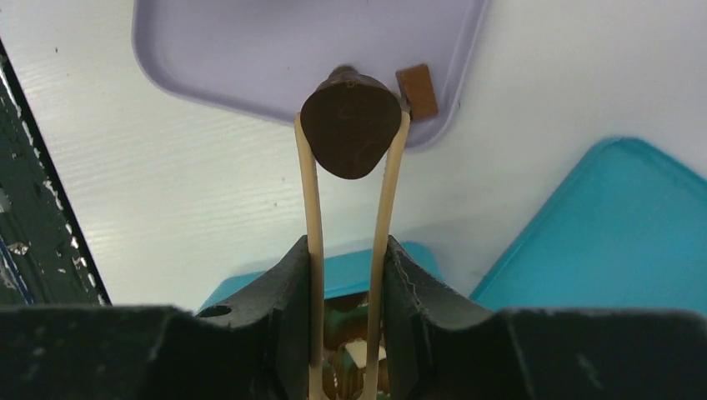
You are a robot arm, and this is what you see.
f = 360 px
### How far away from the viewer does the point at (253, 150) sit?
26.6 cm.

### How far away from the viewer does the point at (568, 251) sit?
27.6 cm.

### How far away from the viewer does the point at (441, 226) sit?
27.6 cm.

### How far away from the viewer does the point at (592, 280) sit?
28.1 cm.

### How far away from the viewer does the point at (601, 107) sit?
25.0 cm.

